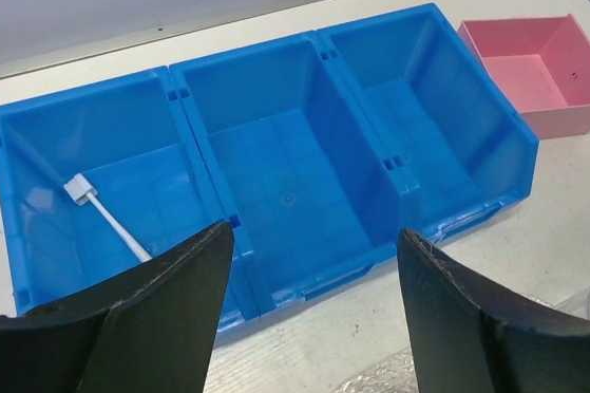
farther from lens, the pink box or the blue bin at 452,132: the pink box
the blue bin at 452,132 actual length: 0.242 metres
